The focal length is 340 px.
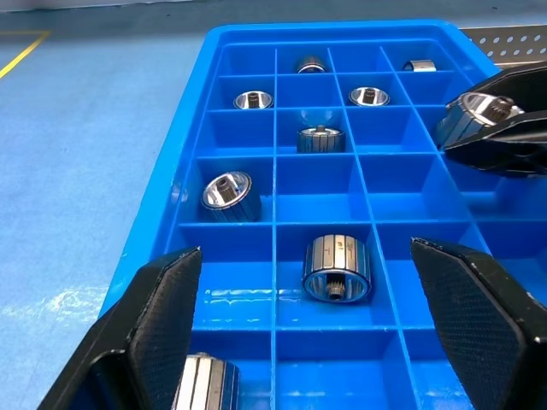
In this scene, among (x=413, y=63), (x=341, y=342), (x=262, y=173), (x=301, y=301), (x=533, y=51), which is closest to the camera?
(x=341, y=342)

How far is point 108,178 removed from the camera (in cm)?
26.1

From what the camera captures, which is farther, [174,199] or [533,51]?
[533,51]

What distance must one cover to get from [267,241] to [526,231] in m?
0.14

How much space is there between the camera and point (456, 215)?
183mm

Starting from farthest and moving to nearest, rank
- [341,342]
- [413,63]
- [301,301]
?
[413,63]
[301,301]
[341,342]

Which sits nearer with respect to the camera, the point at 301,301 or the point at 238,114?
the point at 301,301

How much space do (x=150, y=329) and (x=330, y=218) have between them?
0.17m

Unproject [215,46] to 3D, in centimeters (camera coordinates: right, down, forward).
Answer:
(-4.8, -13.1, 27.5)

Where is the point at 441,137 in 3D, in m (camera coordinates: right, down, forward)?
(0.101, -0.042, 0.203)

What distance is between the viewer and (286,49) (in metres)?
0.31

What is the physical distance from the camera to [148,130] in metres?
0.30

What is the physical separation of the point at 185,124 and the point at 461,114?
157mm

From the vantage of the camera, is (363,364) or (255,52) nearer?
(363,364)

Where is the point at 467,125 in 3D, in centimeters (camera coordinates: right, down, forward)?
(10.4, -4.4, 18.2)

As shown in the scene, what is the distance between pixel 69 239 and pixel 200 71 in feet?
0.49

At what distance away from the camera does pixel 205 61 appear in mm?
257

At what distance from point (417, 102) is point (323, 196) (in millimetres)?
141

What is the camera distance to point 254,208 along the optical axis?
207 mm

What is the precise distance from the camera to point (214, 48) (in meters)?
0.27

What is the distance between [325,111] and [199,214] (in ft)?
0.39

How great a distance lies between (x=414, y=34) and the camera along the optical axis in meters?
0.31

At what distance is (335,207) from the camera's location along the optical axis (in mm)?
224
